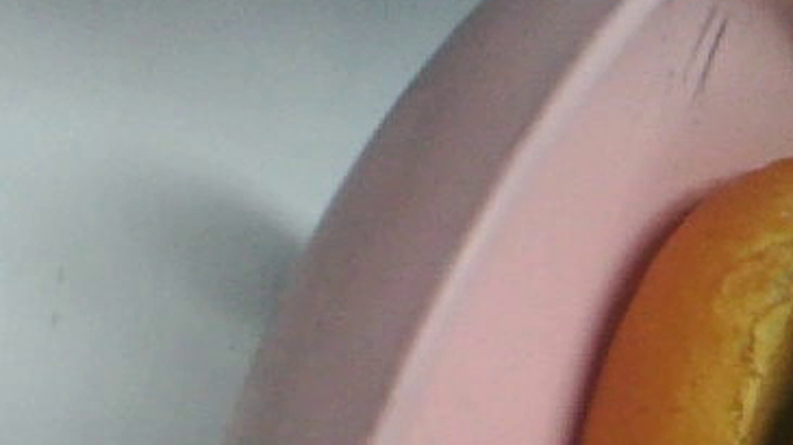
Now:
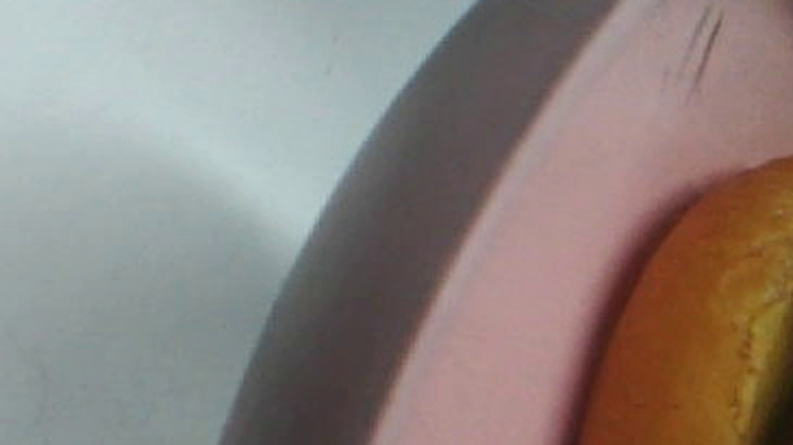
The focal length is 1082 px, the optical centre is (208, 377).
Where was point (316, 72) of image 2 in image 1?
[57, 327]
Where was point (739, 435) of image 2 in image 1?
moved
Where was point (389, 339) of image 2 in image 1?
moved
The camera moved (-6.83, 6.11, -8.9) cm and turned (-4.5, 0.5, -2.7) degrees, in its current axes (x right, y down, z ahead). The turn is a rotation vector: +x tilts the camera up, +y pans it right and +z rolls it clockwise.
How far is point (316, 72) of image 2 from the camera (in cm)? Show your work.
Same point in image 1: (57, 327)
Lens distortion: small
Corrected for the turn = (57, 327) rotated by (4.5, -0.5, 2.7) degrees = (51, 234)
Shift in x = 51 - 316 = -265 px
Pixels from centre = 51 - 208 = -157 px
Depth = (focal length × move right - pixels from centre × move ahead) / shift = (1082 × (-6.83) - (-157) × (-8.9)) / (-265) = (-7390.06 - 1397.3) / (-265) = -8787.36 / (-265) = 33.2 cm
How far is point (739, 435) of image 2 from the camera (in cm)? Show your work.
Same point in image 1: it moved, so can't triangulate
Depth by eye ≈ 14.2 cm
